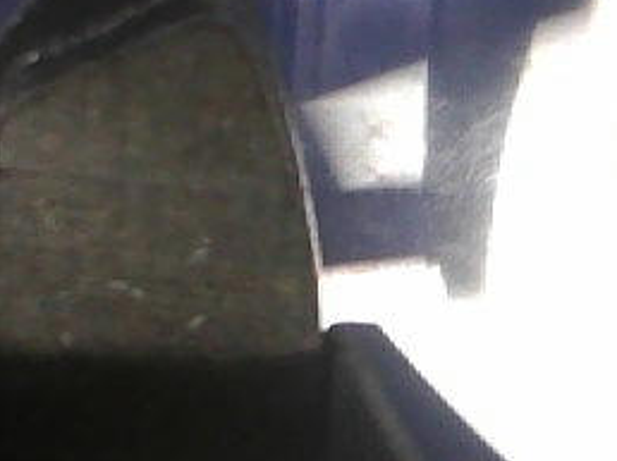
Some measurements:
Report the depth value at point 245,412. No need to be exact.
approximately 11 cm
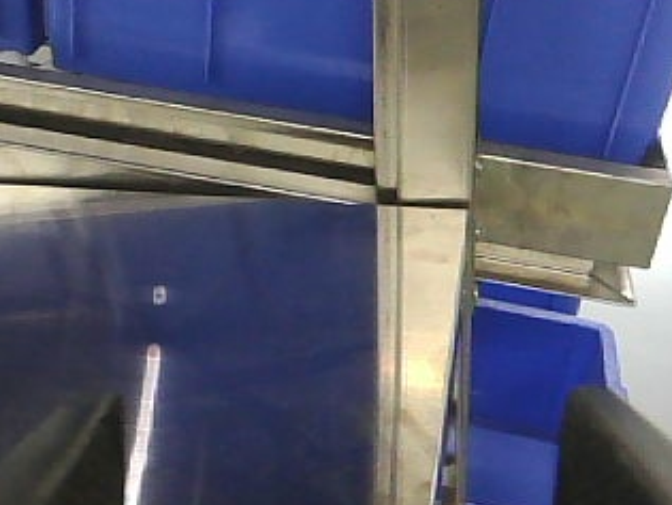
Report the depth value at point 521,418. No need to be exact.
approximately 134 cm
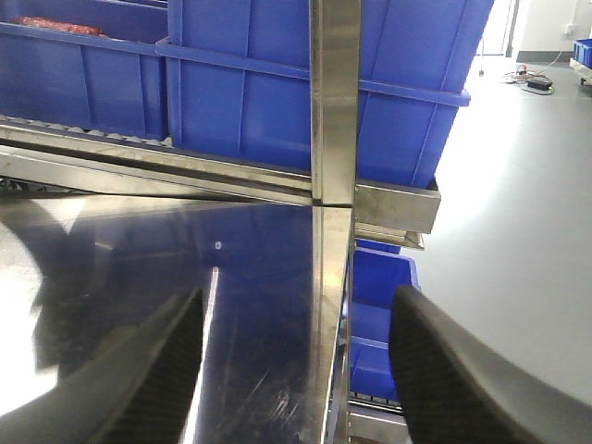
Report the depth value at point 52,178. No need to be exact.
approximately 74 cm
